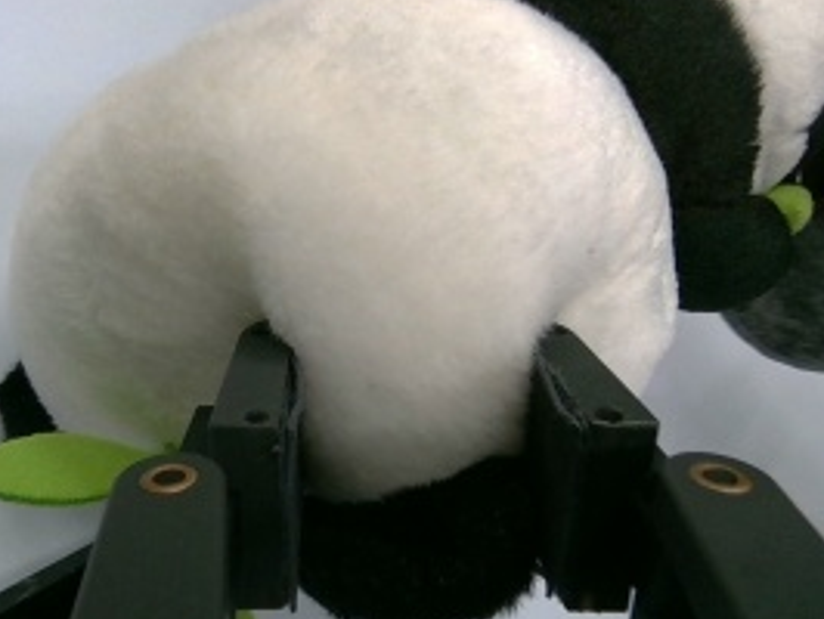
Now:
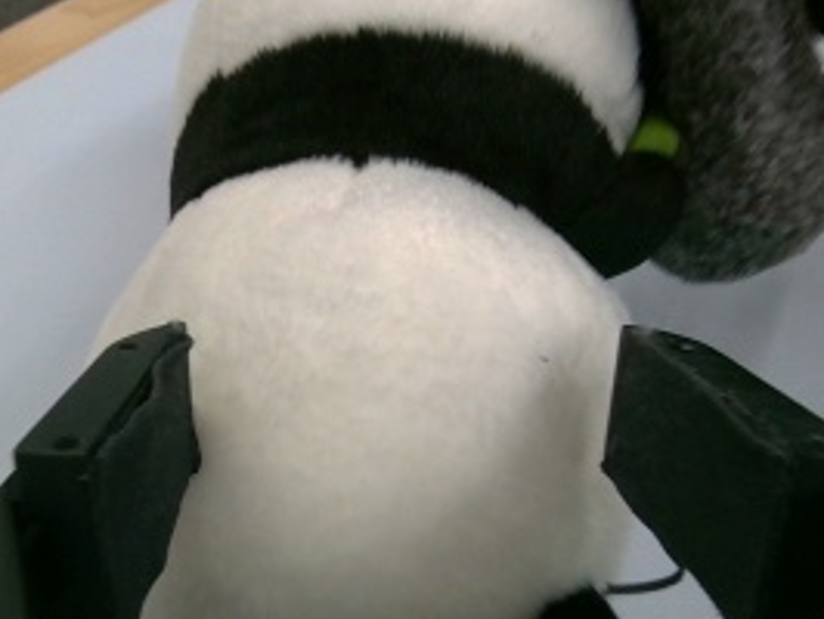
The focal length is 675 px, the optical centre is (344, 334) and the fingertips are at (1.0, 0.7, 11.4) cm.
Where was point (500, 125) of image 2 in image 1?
[677, 61]
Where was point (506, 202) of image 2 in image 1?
[638, 116]
